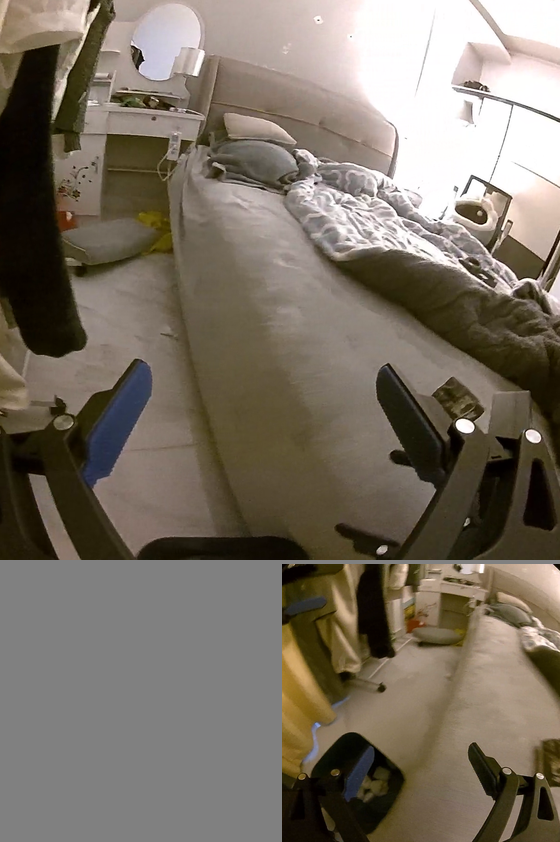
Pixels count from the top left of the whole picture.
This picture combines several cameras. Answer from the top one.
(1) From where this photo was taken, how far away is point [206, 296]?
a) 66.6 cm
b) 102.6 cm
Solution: a
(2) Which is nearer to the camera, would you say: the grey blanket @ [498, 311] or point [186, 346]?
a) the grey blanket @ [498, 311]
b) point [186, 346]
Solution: a
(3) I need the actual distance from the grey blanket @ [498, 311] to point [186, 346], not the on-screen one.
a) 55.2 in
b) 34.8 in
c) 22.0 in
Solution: b
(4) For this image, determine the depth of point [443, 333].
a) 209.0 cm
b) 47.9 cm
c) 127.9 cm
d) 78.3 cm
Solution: b
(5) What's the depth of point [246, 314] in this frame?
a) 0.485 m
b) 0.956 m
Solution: a
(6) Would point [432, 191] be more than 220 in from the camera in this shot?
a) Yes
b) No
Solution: b
